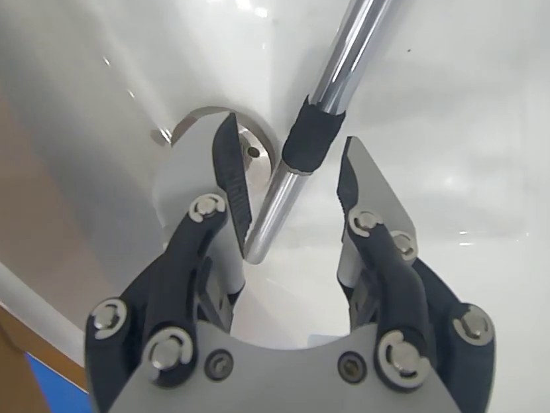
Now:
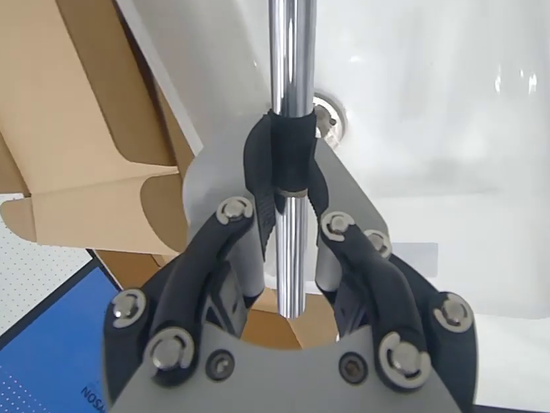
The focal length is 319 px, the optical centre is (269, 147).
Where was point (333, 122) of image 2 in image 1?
[254, 152]
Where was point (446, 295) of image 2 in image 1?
on the gripper
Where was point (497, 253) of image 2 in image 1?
[519, 291]
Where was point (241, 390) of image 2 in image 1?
on the gripper
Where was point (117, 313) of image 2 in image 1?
on the gripper
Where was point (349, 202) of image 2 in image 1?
moved
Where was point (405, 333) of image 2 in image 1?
on the gripper
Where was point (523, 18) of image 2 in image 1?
out of view
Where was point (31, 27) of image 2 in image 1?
out of view
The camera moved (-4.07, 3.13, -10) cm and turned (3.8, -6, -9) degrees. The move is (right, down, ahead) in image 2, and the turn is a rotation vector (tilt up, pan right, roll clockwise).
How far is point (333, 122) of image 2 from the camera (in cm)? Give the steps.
In image 1: (254, 152)
Lens distortion: small
Corrected for the turn = (254, 152) rotated by (-3.8, 6, 9) degrees = (285, 173)
Parallax in y = 173 - 122 = 51 px
Pixels from centre = 173 - 147 = 26 px
Depth = (focal length × move down - pixels from centre × move ahead) / parallax = (319 × 3.13 - 26 × (-10)) / 51 = (998.47 - (-260)) / 51 = 1258.47 / 51 = 24.7 cm
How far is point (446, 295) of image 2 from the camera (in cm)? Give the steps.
In image 1: it moves with the camera, so can't triangulate
Depth ≈ 7.5 cm
